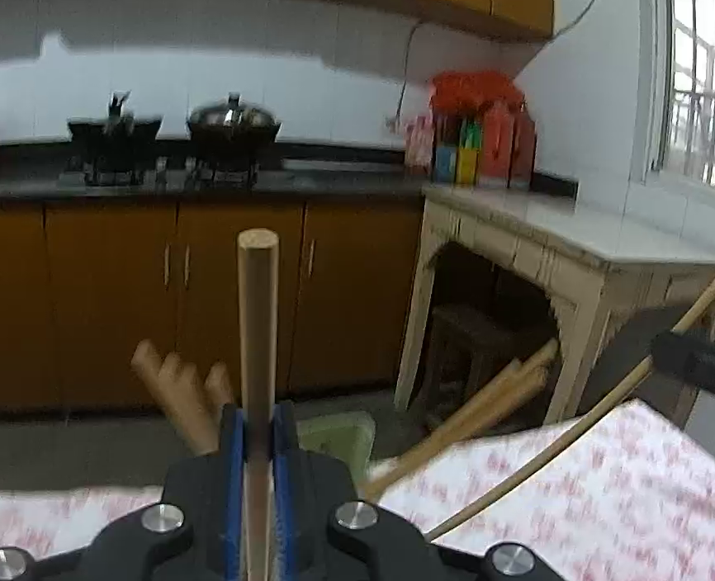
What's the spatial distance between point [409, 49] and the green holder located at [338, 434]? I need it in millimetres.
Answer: 2064 millimetres.
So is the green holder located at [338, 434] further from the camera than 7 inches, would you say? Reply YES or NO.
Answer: YES.
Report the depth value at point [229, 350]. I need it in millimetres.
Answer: 1569 millimetres.
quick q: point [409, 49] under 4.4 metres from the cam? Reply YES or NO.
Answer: YES.
